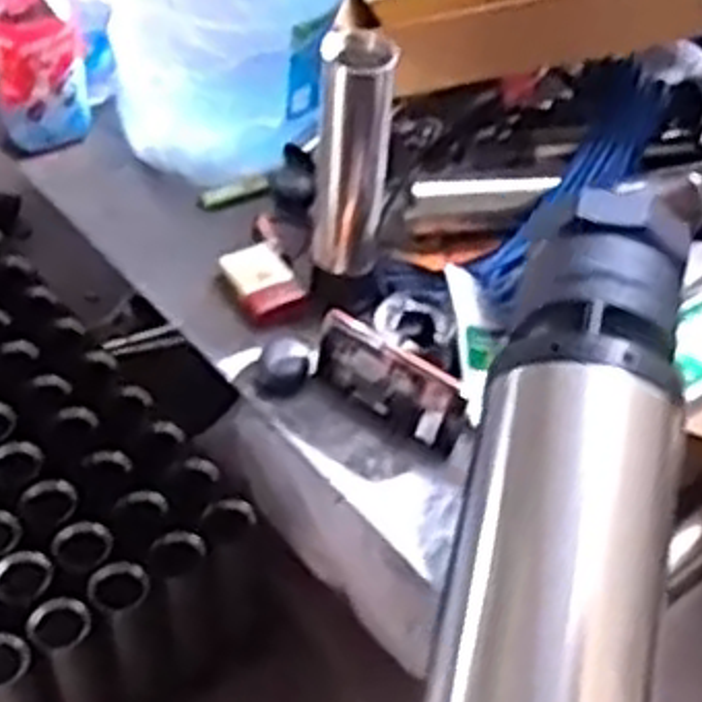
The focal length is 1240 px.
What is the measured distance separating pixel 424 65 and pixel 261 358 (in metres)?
0.37

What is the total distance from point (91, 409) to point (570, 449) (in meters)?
1.33

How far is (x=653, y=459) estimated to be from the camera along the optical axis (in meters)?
0.37

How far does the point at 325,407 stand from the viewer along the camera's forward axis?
1229 millimetres

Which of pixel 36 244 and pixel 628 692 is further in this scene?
pixel 36 244

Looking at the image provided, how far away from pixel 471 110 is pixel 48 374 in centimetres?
68.6

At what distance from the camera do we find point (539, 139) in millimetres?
1469

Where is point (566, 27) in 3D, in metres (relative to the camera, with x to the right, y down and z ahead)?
(0.233, -0.348, 1.342)

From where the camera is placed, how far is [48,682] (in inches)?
59.48

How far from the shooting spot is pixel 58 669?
145.2 centimetres

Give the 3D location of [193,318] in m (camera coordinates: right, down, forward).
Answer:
(-0.165, -0.033, 1.302)

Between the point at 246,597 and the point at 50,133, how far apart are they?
600 mm

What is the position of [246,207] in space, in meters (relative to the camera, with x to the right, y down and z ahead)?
(-0.119, -0.163, 1.424)

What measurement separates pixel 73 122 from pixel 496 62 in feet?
1.61

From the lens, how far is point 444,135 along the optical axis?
136.2 centimetres

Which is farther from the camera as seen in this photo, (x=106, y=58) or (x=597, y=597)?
(x=106, y=58)

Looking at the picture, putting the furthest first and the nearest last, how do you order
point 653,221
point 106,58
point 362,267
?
point 106,58 → point 362,267 → point 653,221

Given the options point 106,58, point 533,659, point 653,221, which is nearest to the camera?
point 533,659

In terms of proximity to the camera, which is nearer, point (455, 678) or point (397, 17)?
point (455, 678)

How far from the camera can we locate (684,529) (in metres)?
1.01

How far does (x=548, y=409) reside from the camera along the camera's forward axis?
0.37 meters

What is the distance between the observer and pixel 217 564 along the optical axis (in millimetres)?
1513
